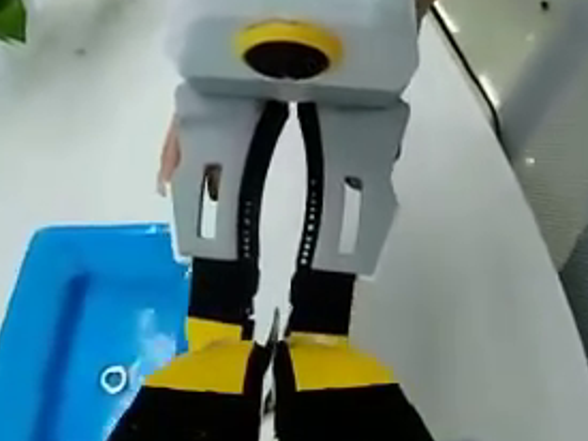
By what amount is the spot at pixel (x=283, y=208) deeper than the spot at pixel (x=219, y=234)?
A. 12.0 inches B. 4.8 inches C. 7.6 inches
C.
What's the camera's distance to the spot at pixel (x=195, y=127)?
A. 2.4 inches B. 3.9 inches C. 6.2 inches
C.
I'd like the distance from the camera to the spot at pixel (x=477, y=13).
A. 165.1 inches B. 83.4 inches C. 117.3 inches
B.
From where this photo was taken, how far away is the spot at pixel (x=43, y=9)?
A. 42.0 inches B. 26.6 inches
B.
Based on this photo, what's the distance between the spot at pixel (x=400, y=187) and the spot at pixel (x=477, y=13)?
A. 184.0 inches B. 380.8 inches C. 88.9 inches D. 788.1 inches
C.
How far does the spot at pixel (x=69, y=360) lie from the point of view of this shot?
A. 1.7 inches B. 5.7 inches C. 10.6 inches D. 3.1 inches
C.
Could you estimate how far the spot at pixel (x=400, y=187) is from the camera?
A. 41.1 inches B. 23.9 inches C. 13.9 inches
C.
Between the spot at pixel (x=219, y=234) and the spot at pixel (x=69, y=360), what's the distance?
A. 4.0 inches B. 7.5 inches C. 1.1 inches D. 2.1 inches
B.
